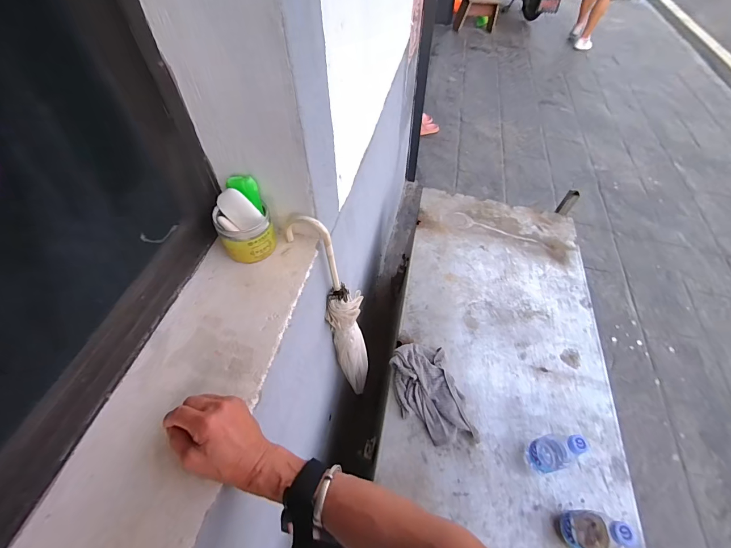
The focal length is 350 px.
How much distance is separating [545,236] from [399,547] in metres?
1.16

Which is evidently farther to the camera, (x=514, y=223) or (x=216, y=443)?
(x=514, y=223)

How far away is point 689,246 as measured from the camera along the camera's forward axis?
7.156 ft

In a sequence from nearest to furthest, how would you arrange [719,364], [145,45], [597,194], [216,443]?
1. [216,443]
2. [145,45]
3. [719,364]
4. [597,194]

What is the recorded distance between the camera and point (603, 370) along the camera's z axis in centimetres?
94.1

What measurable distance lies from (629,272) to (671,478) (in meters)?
1.04

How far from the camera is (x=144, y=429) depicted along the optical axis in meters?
0.41

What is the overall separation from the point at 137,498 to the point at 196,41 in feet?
1.70

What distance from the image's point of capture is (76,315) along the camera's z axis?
0.38 metres

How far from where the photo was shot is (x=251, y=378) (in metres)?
0.46

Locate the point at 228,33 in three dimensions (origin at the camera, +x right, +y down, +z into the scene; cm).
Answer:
(-15.4, -26.9, 38.9)

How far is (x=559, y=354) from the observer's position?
0.96 meters

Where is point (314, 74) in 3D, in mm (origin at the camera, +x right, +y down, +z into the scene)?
(-66, -261, 453)

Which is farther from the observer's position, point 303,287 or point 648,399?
point 648,399

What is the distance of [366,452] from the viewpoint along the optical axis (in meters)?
0.88

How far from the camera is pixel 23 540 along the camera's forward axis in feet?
1.18

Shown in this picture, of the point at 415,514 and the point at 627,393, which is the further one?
the point at 627,393

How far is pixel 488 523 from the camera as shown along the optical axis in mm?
724

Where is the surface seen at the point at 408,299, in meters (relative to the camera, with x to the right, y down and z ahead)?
(0.126, 0.075, 1.006)

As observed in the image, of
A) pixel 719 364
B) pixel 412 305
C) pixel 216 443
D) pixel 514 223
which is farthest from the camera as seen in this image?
pixel 719 364

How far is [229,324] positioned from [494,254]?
3.001ft

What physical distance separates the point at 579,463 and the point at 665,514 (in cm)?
89.6

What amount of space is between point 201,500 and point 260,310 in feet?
0.78
